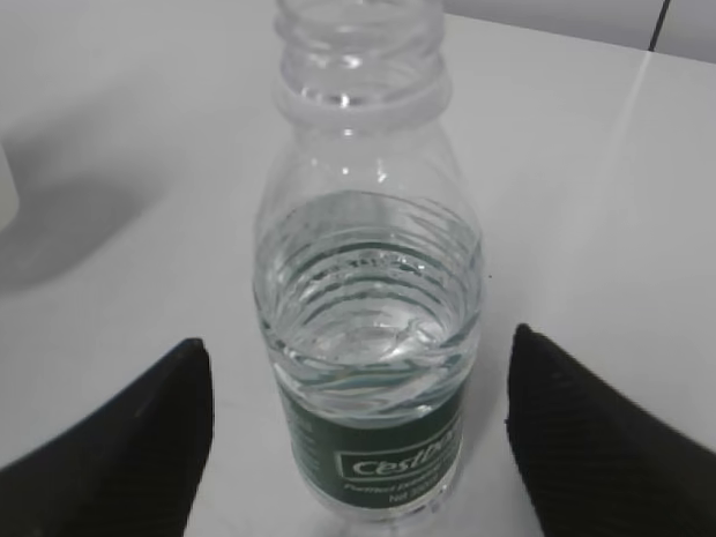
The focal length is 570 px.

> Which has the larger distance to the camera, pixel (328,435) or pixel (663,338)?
pixel (663,338)
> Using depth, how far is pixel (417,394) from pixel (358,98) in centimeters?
about 30.1 centimetres
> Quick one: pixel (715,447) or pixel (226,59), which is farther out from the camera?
pixel (226,59)
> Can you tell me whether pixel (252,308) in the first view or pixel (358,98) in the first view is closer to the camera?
pixel (252,308) in the first view
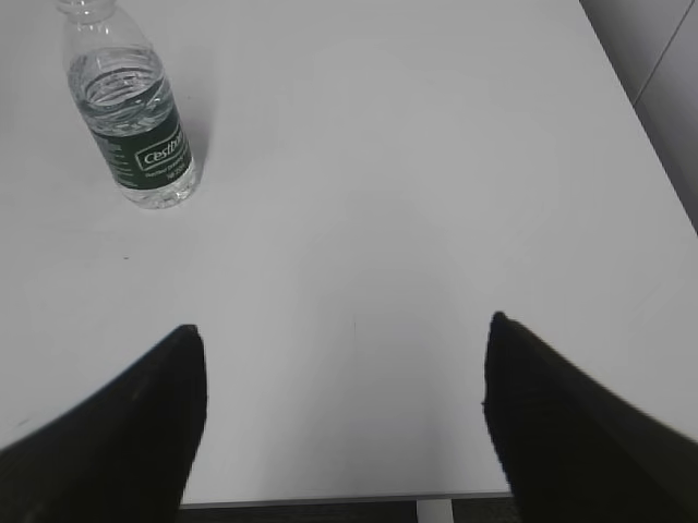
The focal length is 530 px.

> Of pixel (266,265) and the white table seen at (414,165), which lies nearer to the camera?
pixel (266,265)
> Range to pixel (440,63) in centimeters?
about 52.8 centimetres
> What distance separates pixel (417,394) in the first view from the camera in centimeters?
about 14.2 centimetres
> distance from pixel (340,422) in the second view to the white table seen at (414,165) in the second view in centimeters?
about 22.2 centimetres
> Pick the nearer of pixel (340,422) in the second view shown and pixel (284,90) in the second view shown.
pixel (340,422) in the second view shown
